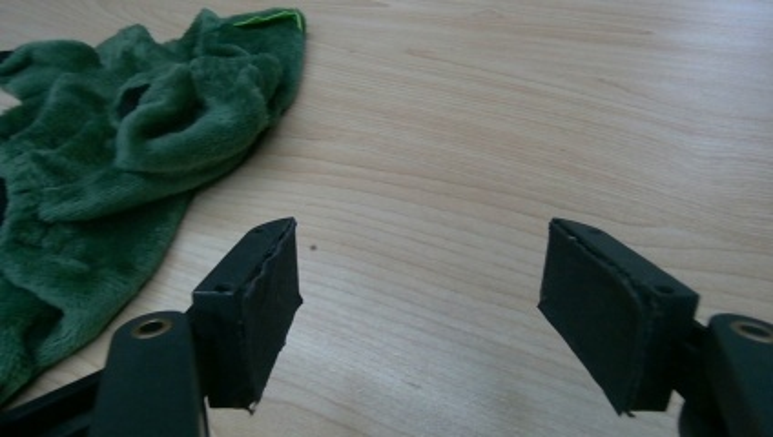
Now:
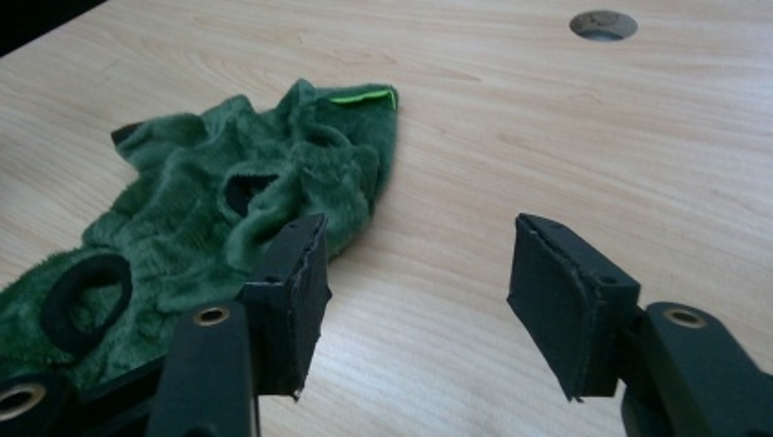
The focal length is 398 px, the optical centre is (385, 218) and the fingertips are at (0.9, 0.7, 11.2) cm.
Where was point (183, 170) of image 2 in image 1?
[69, 91]
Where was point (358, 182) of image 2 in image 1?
[254, 79]
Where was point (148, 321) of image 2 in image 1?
[26, 229]
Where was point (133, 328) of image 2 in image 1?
[9, 238]
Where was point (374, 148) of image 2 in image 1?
[276, 58]
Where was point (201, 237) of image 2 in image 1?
[91, 152]
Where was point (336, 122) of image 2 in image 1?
[239, 43]
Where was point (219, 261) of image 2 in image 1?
[109, 168]
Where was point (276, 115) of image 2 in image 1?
[179, 45]
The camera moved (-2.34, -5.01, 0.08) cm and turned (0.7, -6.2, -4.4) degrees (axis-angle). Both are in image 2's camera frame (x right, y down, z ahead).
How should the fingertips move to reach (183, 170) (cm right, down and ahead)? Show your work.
In image 1: (69, 91)
Lens distortion: small
With the camera's turn undone = (69, 91) rotated by (-0.7, 6.2, 4.4) degrees = (144, 85)
Shift in y = 85 − 170 = -85 px
Pixels from centre = 85 − 218 = -133 px
Depth = (focal length × move down − pixels from centre × move ahead) / shift = (398 × (-5.01) − (-133) × 0.08) / (-85) = (-1993.98 − (-10.64)) / (-85) = -1983.34 / (-85) = 23.3 cm
Right of the camera ≈ -12.0 cm
Down from the camera ≈ -2.8 cm
Offset = (right, down, depth) − fingertips = (-12.0, -2.8, 23.3) − (0.9, 0.7, 11.2) = (-12.9, -3.5, 12.1) cm
Between the fingers? no
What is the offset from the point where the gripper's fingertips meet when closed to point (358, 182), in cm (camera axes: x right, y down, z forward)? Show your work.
In image 1: (254, 79)
Lens distortion: small
With the camera's turn undone = (254, 79) rotated by (-0.7, 6.2, 4.4) degrees = (311, 80)
Shift in y = 80 − 182 = -102 px
Pixels from centre = 80 − 218 = -138 px
Depth = (focal length × move down − pixels from centre × move ahead) / shift = (398 × (-5.01) − (-138) × 0.08) / (-102) = (-1993.98 − (-11.04)) / (-102) = -1982.94 / (-102) = 19.4 cm
Right of the camera = (x − centre x) × depth / focal length = (358 − 385) × 19.4 / 398 = -1.3 cm
Down from the camera = (y − centre y) × depth / focal length = (182 − 218) × 19.4 / 398 = -1.8 cm
Offset = (right, down, depth) − fingertips = (-1.3, -1.8, 19.4) − (0.9, 0.7, 11.2) = (-2.2, -2.5, 8.2) cm
Between the fingers? no
